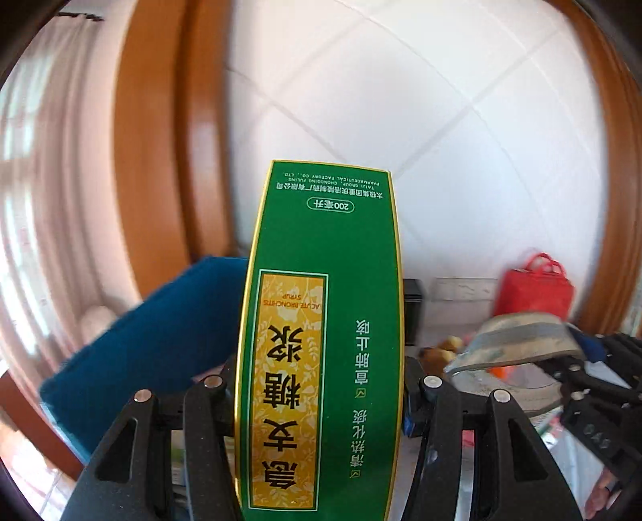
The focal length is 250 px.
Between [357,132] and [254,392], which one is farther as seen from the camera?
[357,132]

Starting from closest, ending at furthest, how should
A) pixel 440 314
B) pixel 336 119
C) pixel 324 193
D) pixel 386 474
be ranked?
pixel 386 474
pixel 324 193
pixel 336 119
pixel 440 314

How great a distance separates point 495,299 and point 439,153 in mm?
526

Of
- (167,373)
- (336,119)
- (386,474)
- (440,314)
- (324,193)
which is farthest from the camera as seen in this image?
(440,314)

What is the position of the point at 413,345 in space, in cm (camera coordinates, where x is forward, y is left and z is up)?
(69.7, -29.7, -22.7)

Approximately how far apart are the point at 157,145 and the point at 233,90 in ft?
0.926

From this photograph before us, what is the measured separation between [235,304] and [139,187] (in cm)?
48.7

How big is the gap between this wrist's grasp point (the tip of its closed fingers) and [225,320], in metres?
0.588

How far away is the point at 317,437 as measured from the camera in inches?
2.63

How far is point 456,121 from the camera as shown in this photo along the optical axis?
0.524m

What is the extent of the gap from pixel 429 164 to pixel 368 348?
2.227 ft

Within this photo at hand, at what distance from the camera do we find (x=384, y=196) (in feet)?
0.345

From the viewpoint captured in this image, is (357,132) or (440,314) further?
(440,314)

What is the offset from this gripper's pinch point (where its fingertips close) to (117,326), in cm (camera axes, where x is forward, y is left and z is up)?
(19.2, 35.4, -6.1)

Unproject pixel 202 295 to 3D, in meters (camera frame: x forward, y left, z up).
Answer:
(0.563, 0.286, -0.058)

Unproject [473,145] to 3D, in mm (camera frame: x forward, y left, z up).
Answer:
(542, -453, 368)

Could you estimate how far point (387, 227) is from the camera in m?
0.099

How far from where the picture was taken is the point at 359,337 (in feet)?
0.267

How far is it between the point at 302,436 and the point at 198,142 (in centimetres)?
71.8

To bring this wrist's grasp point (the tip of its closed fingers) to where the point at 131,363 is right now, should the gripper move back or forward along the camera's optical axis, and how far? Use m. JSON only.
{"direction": "forward", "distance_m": 0.207}

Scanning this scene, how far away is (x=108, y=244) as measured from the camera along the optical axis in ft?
3.123

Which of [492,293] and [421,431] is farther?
[492,293]

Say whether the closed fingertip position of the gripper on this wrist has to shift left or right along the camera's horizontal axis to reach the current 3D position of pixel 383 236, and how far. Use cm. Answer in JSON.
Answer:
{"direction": "right", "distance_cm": 2.7}

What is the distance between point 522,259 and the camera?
639 millimetres

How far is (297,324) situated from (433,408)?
5.5 cm

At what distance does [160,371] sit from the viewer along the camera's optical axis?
40.8cm

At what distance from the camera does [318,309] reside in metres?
0.084
